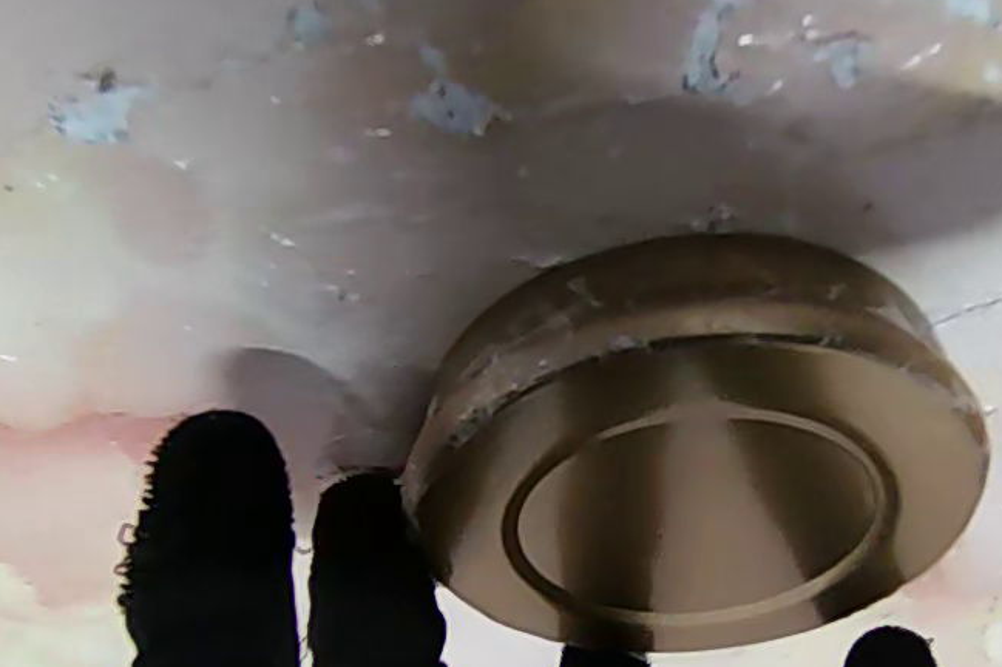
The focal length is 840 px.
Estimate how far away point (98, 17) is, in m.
0.085
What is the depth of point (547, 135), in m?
0.098
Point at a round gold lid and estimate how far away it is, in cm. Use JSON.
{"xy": [695, 442], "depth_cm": 10.7}
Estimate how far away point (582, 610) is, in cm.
13.2
